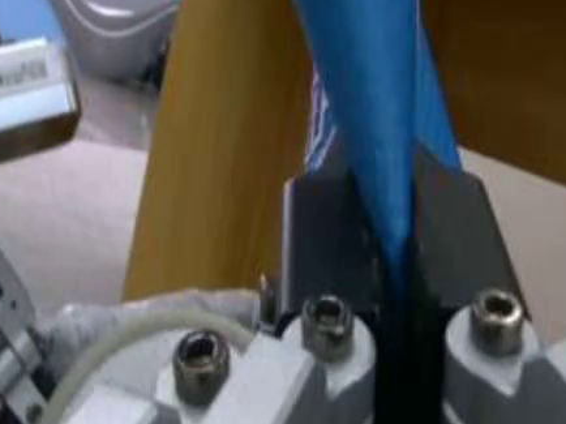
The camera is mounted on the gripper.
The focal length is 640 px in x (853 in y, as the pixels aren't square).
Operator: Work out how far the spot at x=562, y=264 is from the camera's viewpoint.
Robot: ~95.8 centimeters.
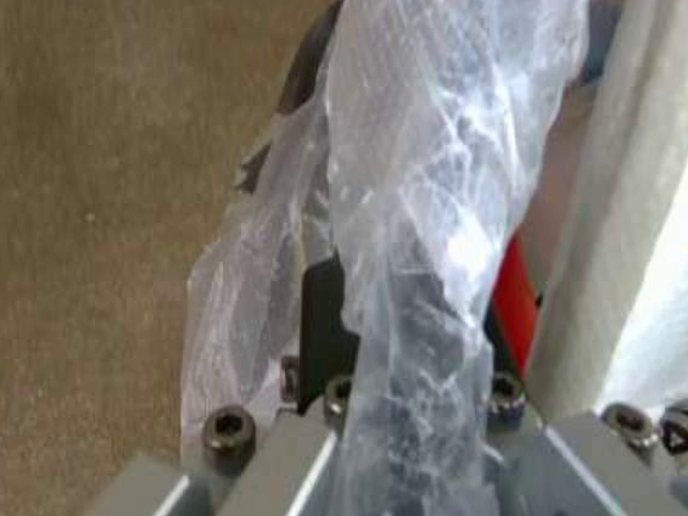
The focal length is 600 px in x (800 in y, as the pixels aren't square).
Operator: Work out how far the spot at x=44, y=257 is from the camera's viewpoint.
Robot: ~48.8 centimeters.
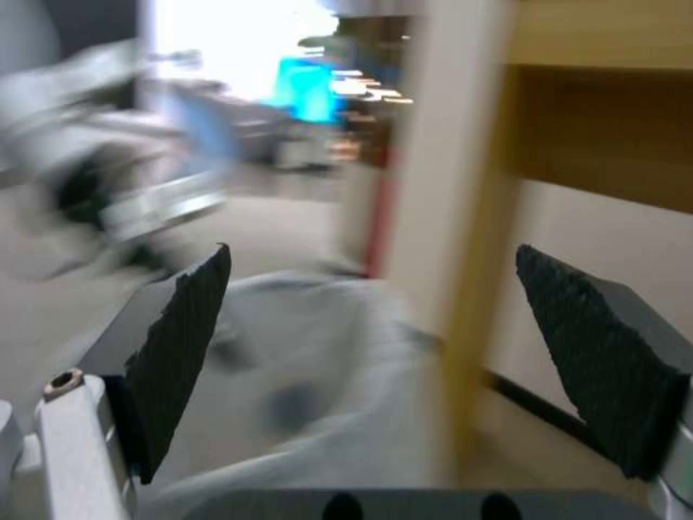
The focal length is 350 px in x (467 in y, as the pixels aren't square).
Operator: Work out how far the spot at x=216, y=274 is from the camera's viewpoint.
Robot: ~11.3 centimeters.
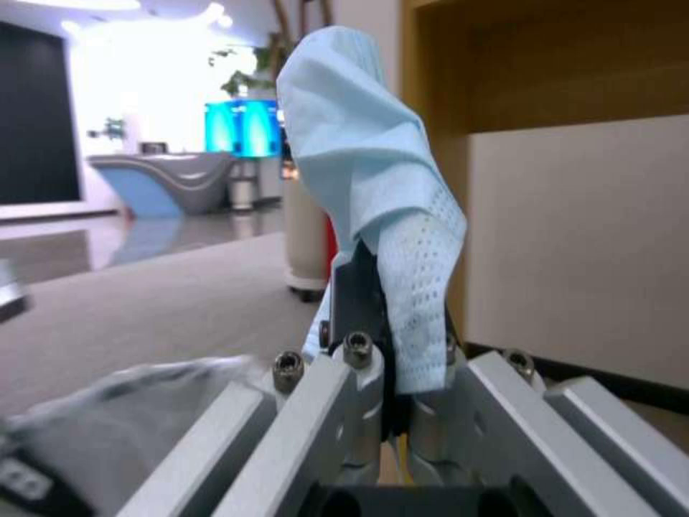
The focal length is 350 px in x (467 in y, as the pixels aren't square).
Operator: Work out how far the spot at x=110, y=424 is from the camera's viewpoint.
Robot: ~23.0 centimeters.
